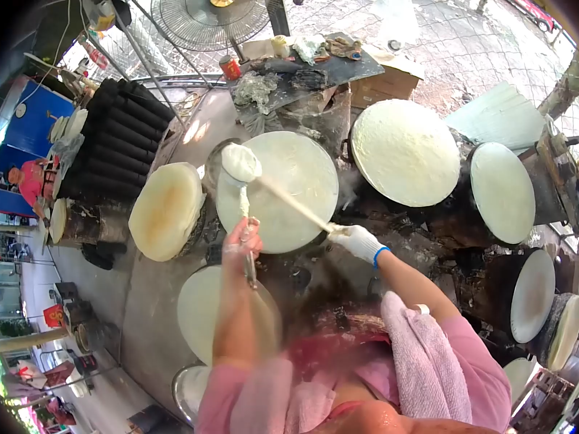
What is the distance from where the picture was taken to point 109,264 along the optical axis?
1.759 m

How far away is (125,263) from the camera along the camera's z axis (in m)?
1.753

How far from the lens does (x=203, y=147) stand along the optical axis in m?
1.797

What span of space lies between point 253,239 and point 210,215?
0.523 metres

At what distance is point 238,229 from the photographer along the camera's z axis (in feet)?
1.400

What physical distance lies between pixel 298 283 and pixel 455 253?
84.6 centimetres

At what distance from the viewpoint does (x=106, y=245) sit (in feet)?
5.366

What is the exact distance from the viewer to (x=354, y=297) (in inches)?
53.00

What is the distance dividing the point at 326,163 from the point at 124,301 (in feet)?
7.409

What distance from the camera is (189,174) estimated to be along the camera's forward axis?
0.769 meters

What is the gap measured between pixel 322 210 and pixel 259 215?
0.188 meters

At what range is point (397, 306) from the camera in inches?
12.55

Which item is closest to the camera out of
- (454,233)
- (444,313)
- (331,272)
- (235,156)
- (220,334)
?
(444,313)

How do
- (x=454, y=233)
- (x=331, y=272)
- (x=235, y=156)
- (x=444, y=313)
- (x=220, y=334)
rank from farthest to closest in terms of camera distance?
(x=331, y=272) > (x=454, y=233) > (x=235, y=156) > (x=220, y=334) > (x=444, y=313)

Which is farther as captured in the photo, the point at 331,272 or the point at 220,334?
the point at 331,272

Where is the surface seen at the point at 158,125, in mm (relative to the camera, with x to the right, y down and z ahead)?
(-1034, -737, 1436)

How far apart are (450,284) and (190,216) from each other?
5.047 feet

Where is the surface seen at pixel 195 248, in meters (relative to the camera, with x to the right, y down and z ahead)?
(-0.385, 0.123, 0.852)

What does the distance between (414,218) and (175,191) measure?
1.120m

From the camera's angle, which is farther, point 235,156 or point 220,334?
point 235,156

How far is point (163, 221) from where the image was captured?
29.91 inches

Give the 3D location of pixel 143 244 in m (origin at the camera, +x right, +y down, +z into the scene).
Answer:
(-0.612, 0.104, 0.780)
